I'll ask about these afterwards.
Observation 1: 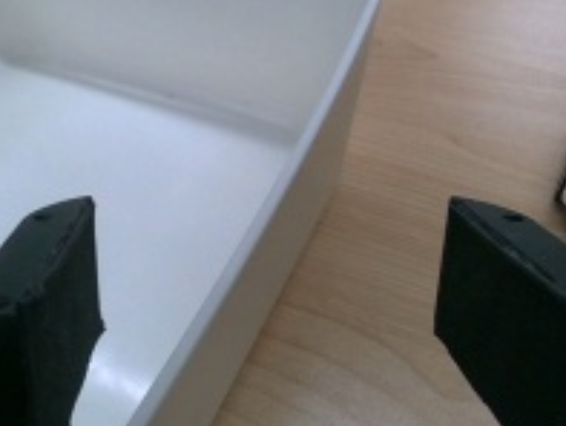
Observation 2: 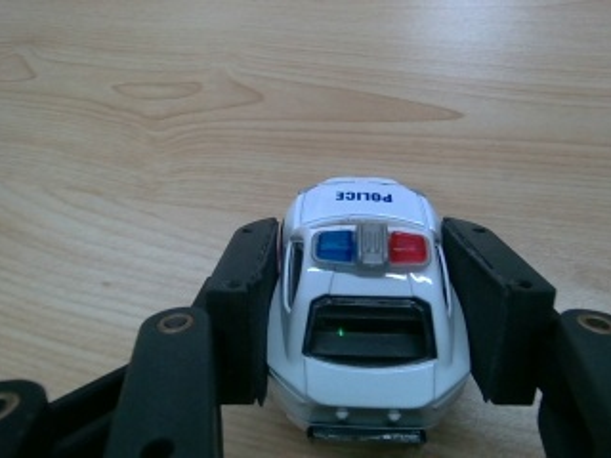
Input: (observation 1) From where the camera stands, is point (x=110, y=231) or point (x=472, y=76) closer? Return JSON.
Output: {"result": "point (x=110, y=231)"}
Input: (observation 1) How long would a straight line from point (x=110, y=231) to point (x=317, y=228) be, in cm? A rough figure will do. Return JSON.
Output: {"result_cm": 8}
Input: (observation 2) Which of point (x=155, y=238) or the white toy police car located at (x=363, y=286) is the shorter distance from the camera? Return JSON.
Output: {"result": "white toy police car located at (x=363, y=286)"}
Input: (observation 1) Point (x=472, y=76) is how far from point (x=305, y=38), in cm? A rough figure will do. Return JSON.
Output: {"result_cm": 9}
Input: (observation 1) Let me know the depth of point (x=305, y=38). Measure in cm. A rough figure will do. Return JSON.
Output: {"result_cm": 23}
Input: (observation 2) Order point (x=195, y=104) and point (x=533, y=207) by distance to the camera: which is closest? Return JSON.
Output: {"result": "point (x=533, y=207)"}
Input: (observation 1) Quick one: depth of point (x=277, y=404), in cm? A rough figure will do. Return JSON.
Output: {"result_cm": 19}
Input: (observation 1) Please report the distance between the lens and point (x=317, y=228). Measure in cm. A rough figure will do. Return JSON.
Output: {"result_cm": 24}
